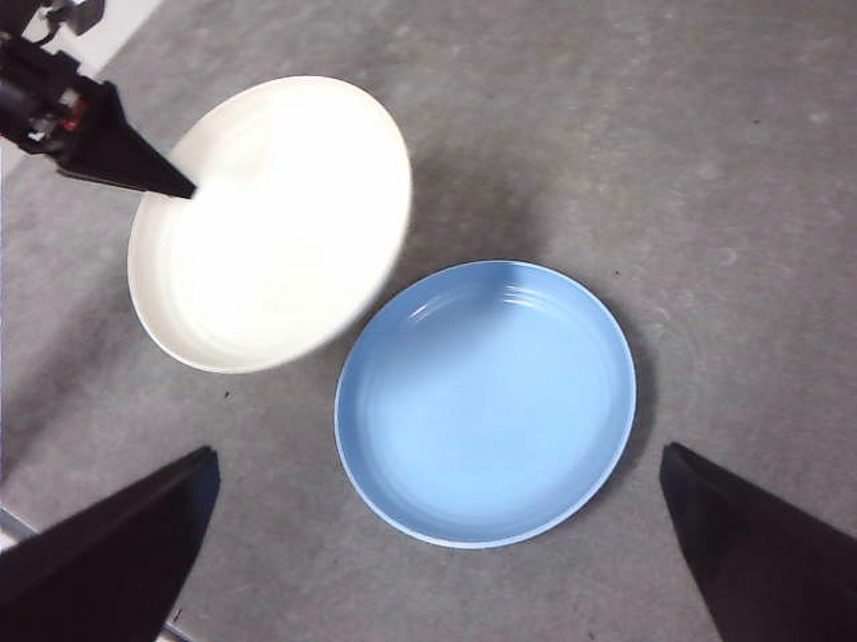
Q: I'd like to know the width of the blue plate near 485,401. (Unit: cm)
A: 19.7
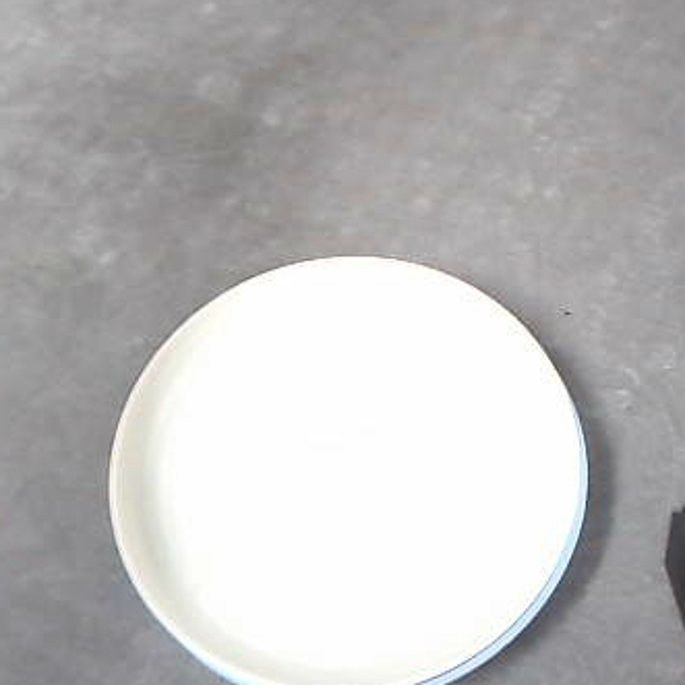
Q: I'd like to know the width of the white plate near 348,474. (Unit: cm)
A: 20.2
